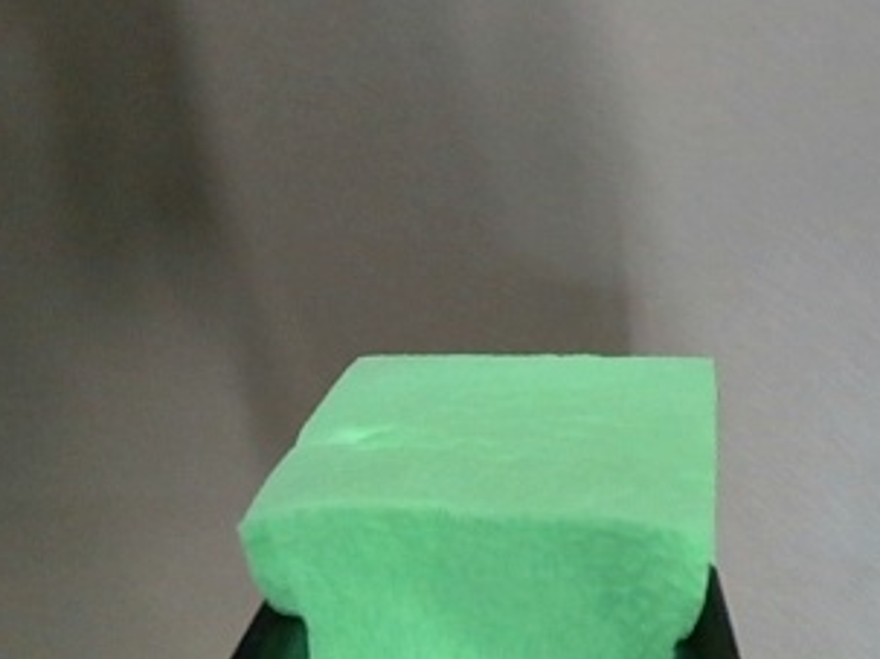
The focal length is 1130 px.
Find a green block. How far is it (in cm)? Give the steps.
Location: (486, 526)
Endpoints: (309, 629), (686, 629)
Span in the image = 686 − 309 = 377 px
True span ≈ 4.6 cm
Depth = focal length × true span / span in the image = 1130 × 4.6 / 377 = 13.8 cm
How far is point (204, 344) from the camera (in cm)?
23.6
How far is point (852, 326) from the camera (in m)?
0.227
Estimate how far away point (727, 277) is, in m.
0.229
